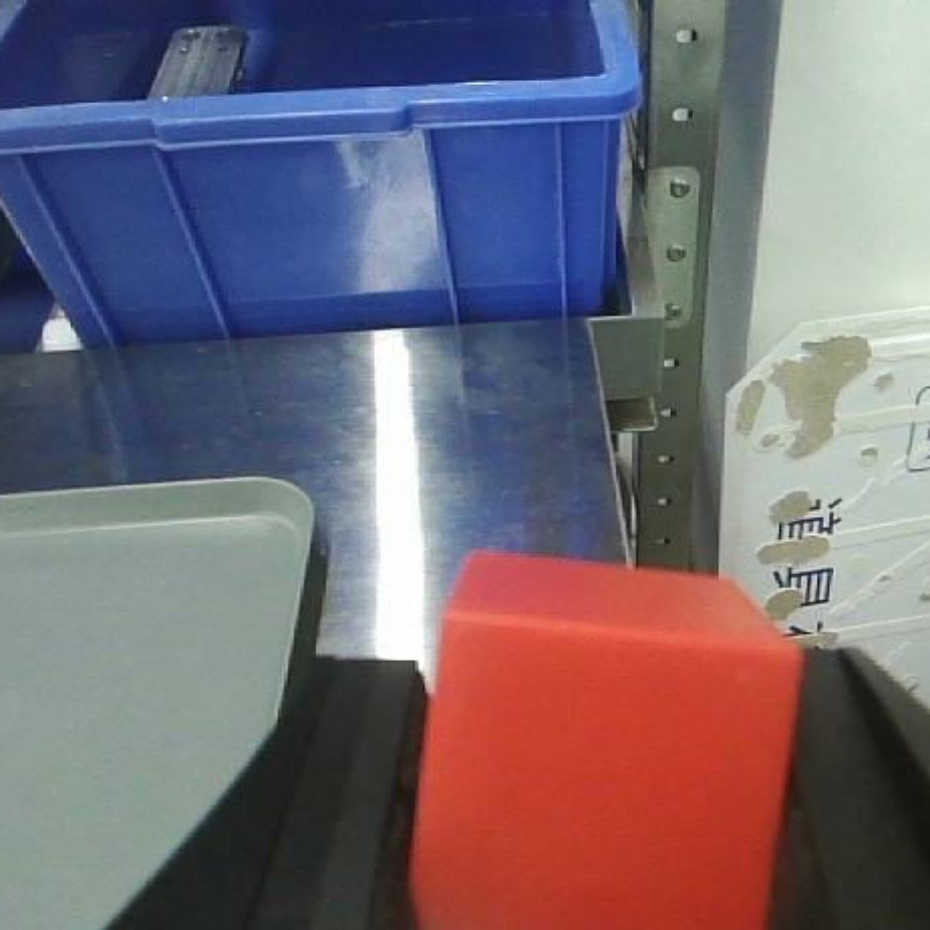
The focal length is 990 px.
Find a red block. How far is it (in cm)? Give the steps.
Pixel: (608, 743)
Endpoints: (423, 753), (783, 793)
Size in the image = √((783 − 423)² + (793 − 753)²) = 362 px
Real size ≈ 3.2 cm
Depth = focal length × real size / size in the image = 990 × 3.2 / 362 = 8.8 cm
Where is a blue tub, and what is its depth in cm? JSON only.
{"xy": [407, 166], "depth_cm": 51.2}
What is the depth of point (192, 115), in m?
0.475
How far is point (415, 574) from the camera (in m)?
0.429
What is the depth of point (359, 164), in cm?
50.9
